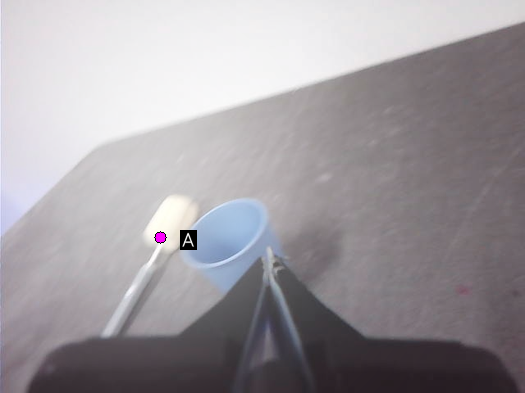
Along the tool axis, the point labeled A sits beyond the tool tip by 0.33 m.
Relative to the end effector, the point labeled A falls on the left.
